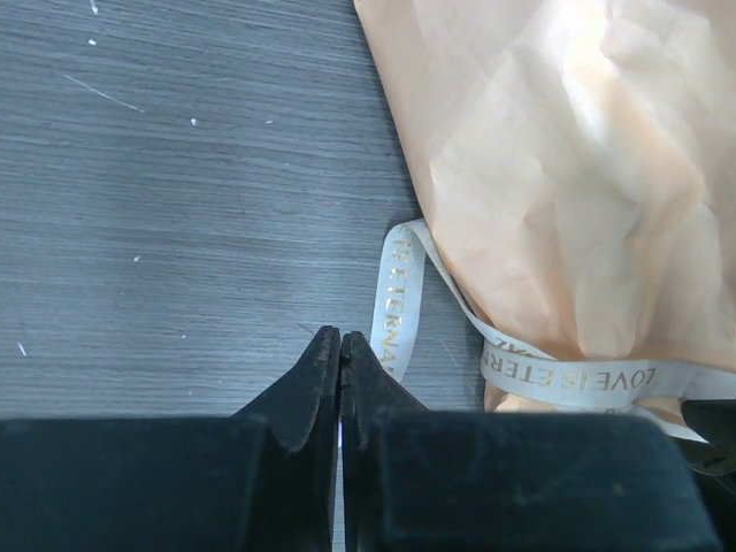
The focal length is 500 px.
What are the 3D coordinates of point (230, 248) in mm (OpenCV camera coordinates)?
(-70, -14, 250)

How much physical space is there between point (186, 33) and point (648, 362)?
273mm

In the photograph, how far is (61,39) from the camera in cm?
21.8

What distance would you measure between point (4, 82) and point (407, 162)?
18.8 centimetres

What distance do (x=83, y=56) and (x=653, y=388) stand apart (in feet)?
1.047

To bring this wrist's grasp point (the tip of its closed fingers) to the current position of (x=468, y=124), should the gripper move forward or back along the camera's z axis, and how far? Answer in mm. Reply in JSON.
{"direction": "forward", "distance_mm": 73}

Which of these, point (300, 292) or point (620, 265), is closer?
point (620, 265)

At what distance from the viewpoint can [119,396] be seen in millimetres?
245

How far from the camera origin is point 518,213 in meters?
0.235

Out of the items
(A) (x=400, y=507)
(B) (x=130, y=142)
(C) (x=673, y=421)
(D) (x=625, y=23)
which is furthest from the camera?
(C) (x=673, y=421)

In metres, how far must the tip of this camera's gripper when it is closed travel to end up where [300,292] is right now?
0.117

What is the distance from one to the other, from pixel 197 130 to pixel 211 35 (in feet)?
0.149

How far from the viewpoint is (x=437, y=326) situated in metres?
0.286

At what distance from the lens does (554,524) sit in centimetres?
3.0

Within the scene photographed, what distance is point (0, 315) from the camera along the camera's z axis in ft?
0.741

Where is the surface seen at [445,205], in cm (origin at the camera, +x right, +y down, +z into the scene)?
(3.7, -3.4, 24.1)

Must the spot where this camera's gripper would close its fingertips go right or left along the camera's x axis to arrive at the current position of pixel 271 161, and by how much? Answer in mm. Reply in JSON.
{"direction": "left", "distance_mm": 40}

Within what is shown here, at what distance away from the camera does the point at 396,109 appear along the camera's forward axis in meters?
0.240

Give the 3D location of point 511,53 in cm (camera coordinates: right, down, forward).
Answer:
(5.8, -9.1, 20.5)

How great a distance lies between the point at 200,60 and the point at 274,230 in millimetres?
89

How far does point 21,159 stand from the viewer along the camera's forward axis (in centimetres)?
22.0

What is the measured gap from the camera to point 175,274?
0.245 metres

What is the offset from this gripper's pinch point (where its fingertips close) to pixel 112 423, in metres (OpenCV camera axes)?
(-0.008, -0.009, -0.116)

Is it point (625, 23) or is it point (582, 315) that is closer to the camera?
point (625, 23)

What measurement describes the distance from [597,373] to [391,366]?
4.12 inches

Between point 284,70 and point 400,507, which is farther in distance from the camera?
point 284,70

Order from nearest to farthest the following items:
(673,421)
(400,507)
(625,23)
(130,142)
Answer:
(400,507), (625,23), (130,142), (673,421)
